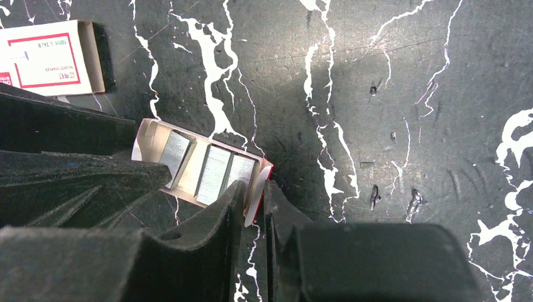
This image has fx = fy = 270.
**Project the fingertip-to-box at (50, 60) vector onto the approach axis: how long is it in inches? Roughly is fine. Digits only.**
2

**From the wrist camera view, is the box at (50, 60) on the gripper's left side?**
Yep

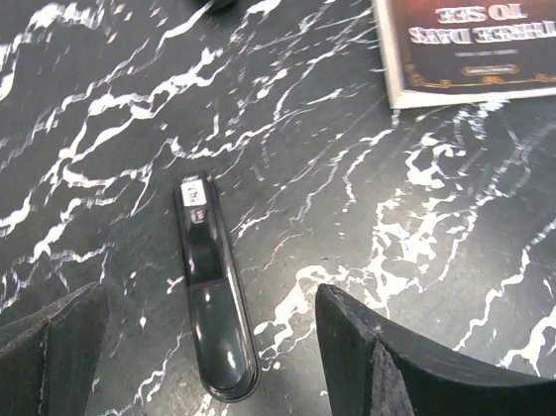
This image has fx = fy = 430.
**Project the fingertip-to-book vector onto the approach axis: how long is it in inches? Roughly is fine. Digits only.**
9

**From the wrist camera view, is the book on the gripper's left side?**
Nope

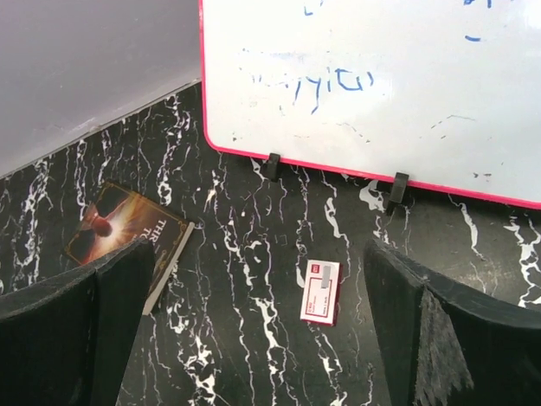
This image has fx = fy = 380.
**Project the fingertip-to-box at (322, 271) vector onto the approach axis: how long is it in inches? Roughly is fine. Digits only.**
5

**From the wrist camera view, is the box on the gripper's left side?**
Nope

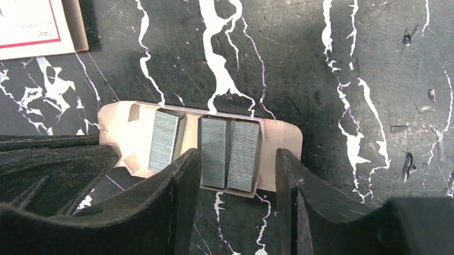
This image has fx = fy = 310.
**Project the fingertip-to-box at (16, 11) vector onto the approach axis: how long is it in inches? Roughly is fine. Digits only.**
2

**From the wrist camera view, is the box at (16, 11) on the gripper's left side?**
Yep

